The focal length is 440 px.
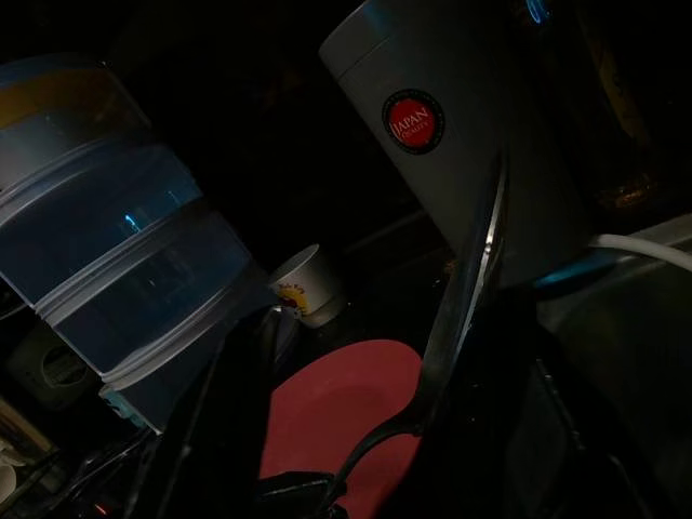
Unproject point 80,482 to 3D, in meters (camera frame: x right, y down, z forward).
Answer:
(-0.367, 0.323, 0.595)

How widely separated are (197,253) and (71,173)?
0.149 metres

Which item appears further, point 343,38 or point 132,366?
point 132,366

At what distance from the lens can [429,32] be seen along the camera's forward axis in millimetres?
285

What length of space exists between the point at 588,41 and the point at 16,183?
0.514m

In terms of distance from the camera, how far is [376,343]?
37.3 cm

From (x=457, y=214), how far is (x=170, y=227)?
31.5cm

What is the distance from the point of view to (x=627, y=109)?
12.76 inches

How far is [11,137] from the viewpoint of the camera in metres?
0.421

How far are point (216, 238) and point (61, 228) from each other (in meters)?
0.159

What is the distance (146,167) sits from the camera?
0.501 m

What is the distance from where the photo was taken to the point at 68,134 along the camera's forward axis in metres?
0.448

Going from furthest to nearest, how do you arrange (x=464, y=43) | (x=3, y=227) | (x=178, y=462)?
(x=3, y=227), (x=464, y=43), (x=178, y=462)

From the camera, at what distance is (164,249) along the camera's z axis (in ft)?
1.589

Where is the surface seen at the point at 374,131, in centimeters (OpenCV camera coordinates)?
(2.2, -9.3, 34.3)

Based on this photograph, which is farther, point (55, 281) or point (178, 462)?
point (55, 281)

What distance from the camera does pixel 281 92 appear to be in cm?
49.4

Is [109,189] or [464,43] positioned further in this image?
[109,189]

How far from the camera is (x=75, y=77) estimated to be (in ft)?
1.542

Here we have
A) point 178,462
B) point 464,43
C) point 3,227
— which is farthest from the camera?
point 3,227

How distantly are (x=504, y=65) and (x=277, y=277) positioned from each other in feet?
1.172

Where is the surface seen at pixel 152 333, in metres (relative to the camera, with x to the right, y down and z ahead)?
(-0.220, 0.096, 0.492)

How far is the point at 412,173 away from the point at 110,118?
35.1cm
